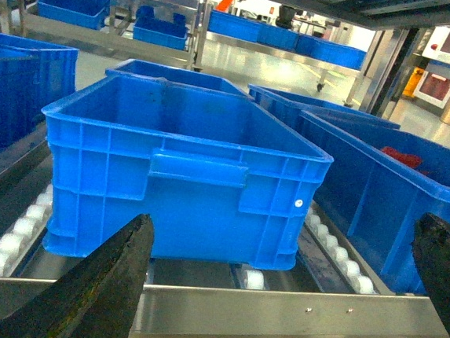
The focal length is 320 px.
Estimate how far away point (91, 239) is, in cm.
35.5
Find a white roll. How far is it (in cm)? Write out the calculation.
Location: (27, 225)
Endpoints: (15, 222), (35, 231)
Apparent size = sqrt((35 - 15)**2 + (231 - 222)**2) = 22 px
Physical size ~ 2.8 cm
Distance from the camera = focal length * physical size / apparent size = 320 * 2.8 / 22 = 40.7 cm
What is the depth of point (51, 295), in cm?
6.7
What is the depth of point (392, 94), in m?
1.125
